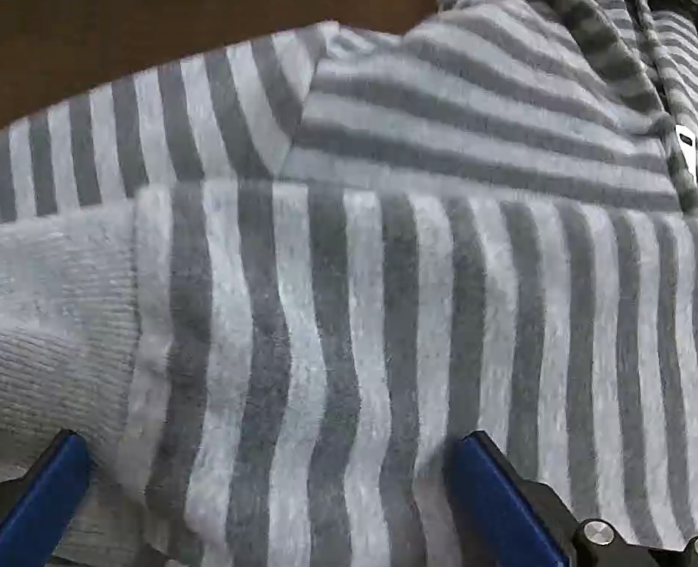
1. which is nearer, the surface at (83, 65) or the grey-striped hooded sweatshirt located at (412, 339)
the grey-striped hooded sweatshirt located at (412, 339)
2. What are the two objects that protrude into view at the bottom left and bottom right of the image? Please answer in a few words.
Blue-padded gripper fingers
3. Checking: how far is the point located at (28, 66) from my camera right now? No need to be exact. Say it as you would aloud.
one hundred seventy-two millimetres
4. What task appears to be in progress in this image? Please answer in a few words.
Handling or folding a garment
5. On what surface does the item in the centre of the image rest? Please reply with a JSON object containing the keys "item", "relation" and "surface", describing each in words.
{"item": "striped garment", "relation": "on", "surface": "dark brown surface"}
